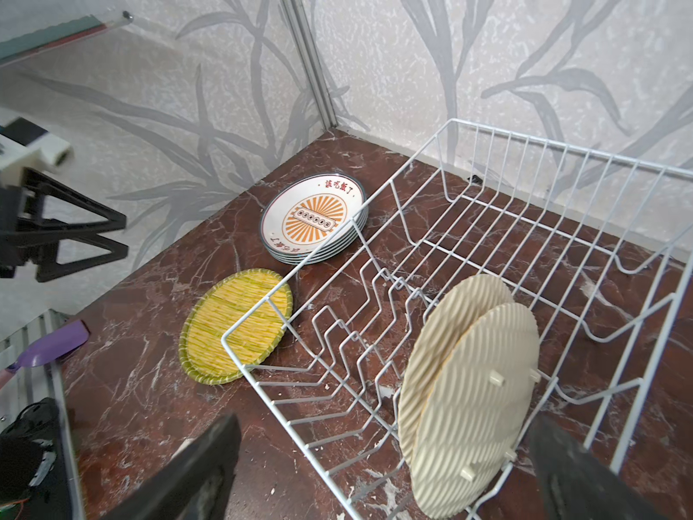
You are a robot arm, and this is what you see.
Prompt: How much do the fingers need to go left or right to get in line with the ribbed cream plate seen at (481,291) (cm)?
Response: right by 8.2cm

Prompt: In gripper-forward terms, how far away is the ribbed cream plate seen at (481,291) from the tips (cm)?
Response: 14.5cm

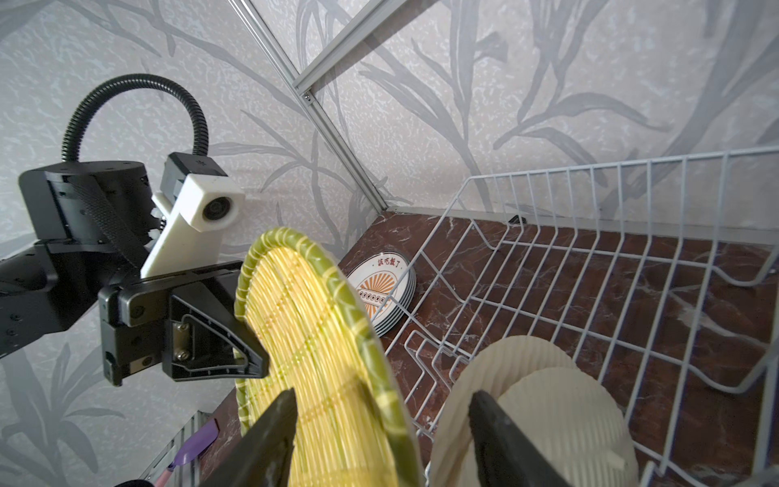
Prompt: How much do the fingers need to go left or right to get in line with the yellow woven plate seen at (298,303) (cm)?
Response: left by 4.1cm

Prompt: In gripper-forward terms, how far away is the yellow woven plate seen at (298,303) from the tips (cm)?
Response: 4.4cm

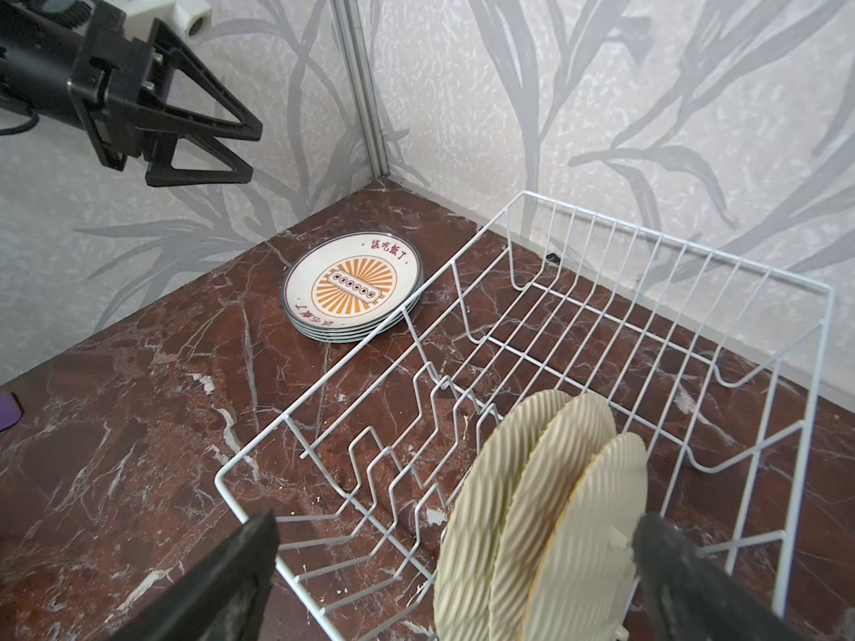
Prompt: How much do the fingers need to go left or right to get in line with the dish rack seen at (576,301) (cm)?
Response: right by 16.4cm

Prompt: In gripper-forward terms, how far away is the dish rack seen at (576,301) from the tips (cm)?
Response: 38.9cm

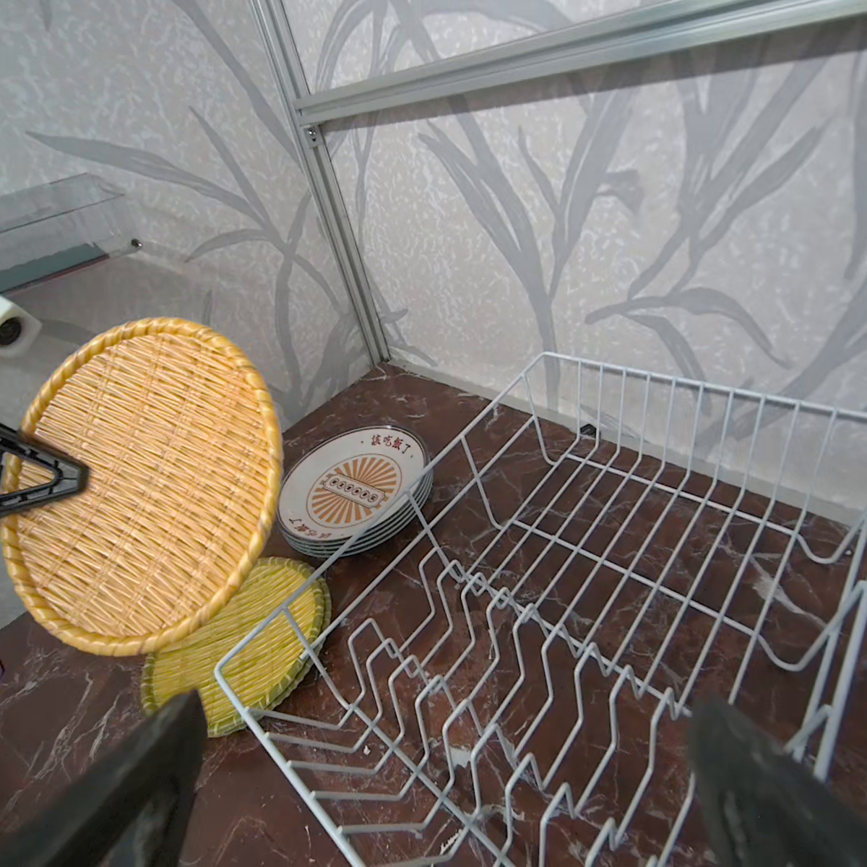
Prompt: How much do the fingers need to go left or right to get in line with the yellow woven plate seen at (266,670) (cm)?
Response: left by 16.4cm

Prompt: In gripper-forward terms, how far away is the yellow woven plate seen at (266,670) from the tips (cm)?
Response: 25.0cm

